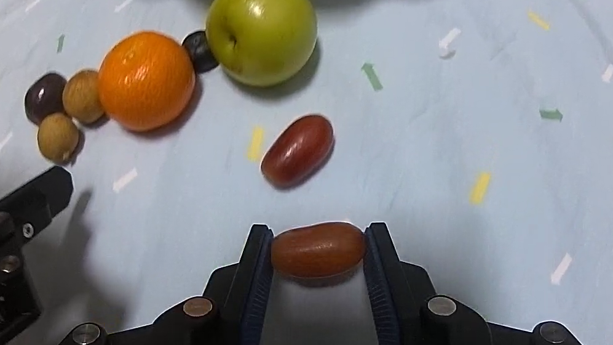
A grasp on the red oblong fruit at (303, 146) requires a jaw opening of about 1.9 cm.
Measured along its longest side, the red oblong fruit at (303, 146) is about 3.2 cm.
Out of the small dark fruit at (193, 44) and the red oblong fruit at (303, 146), the one further from the camera is the small dark fruit.
Relative to the camera, the green apple sits at a depth of 14.3 cm.
